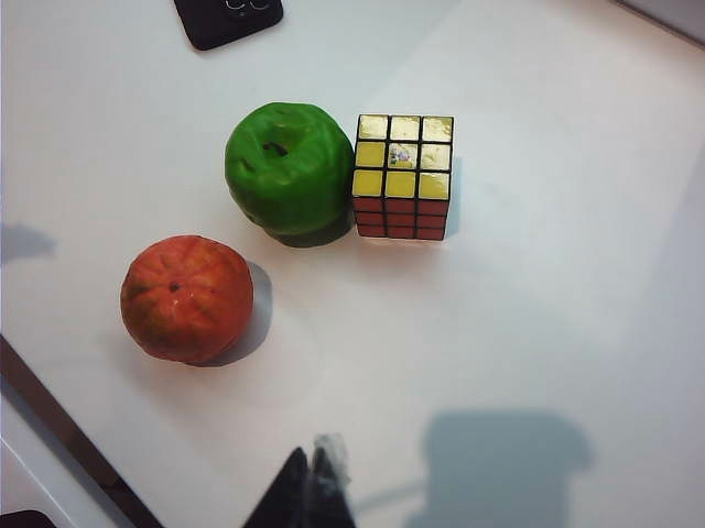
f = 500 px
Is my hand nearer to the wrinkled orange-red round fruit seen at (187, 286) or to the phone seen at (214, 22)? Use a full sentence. Of the wrinkled orange-red round fruit seen at (187, 286) and the phone seen at (214, 22), the one closer to the gripper's fingertips is the wrinkled orange-red round fruit.
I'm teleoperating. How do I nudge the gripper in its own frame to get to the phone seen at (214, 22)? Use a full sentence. Measured from the fingertips in the gripper's frame, the phone seen at (214, 22) lies 11.4 cm left, 3.5 cm up and 37.9 cm forward.
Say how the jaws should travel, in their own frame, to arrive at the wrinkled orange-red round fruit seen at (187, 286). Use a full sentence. Measured from the fingertips in the gripper's frame, the wrinkled orange-red round fruit seen at (187, 286) lies 8.4 cm left, 6.7 cm down and 15.4 cm forward.
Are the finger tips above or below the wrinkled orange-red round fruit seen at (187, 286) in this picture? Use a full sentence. In the picture, the finger tips are below the wrinkled orange-red round fruit seen at (187, 286).
